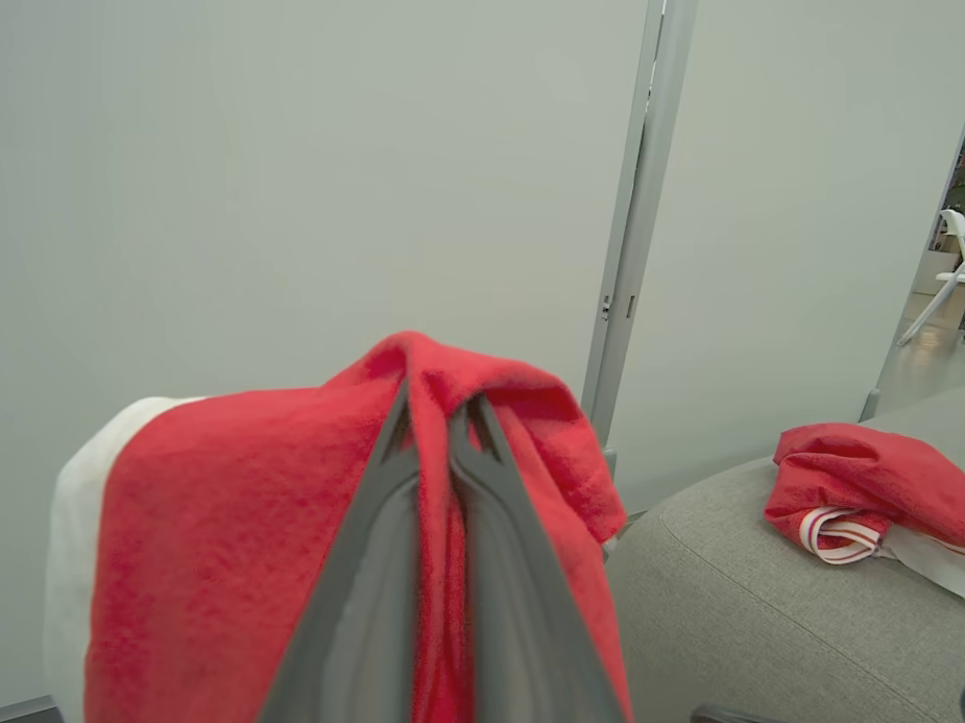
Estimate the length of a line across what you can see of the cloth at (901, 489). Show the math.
Actual span ≈ 10.6 cm
Opposite edges: (882, 555), (917, 439)
Apparent span = √((917 − 882)² + (555 − 439)²) = 121 px
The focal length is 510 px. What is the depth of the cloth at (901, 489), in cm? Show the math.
Distance = focal length × actual span / apparent span = 510 × 10.6 / 121 = 44.7 cm
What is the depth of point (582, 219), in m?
0.668
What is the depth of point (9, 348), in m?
0.424
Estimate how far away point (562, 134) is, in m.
0.608
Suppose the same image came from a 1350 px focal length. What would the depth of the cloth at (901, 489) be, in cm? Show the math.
Distance = focal length × actual span / apparent span = 1350 × 10.6 / 121 = 118.3 cm
